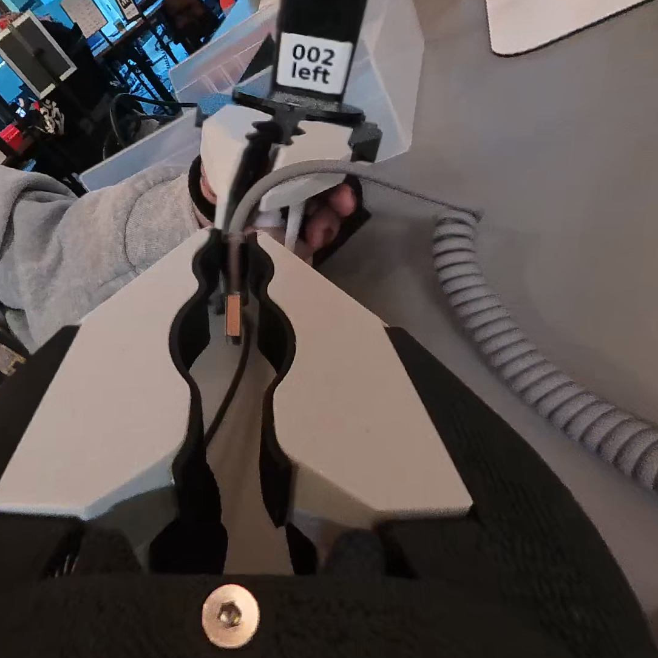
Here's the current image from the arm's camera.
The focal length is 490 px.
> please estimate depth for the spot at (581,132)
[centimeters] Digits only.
28.3
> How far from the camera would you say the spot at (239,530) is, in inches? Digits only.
8.8
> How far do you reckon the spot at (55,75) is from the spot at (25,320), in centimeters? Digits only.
219.0
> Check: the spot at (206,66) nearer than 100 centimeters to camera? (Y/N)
Y.
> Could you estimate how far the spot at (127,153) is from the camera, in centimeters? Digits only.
36.5
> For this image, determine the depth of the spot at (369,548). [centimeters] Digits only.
6.4
